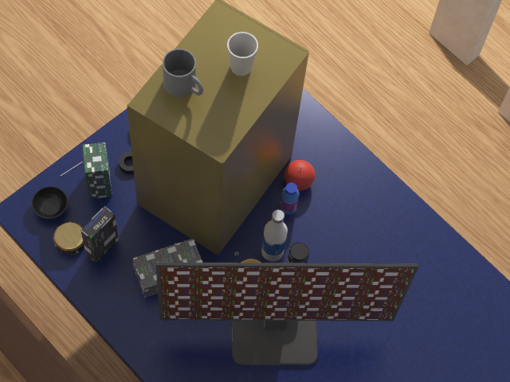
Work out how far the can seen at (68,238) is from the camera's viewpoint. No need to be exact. 3.1 m
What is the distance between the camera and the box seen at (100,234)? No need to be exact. 3.0 m
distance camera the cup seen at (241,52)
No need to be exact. 2.7 m
